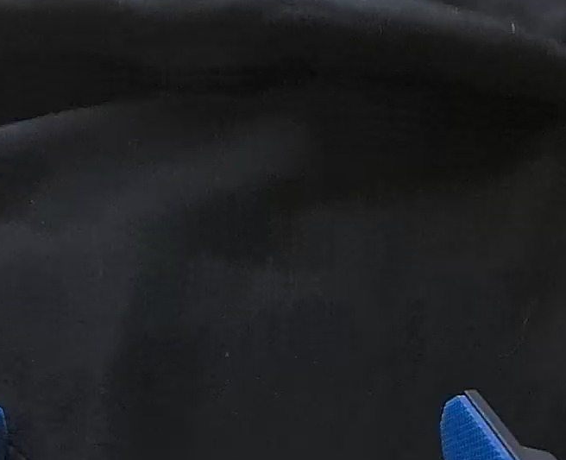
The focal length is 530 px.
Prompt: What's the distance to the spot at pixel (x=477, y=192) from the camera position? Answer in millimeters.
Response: 172 mm

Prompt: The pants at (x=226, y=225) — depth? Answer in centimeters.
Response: 14.4 cm

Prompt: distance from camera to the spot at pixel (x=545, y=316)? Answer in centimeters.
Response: 15.0 cm

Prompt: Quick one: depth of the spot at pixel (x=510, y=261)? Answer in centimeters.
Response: 15.9 cm

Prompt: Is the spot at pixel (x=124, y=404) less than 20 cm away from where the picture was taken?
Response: Yes

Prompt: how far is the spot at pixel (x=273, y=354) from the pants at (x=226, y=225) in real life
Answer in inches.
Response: 1.5 in

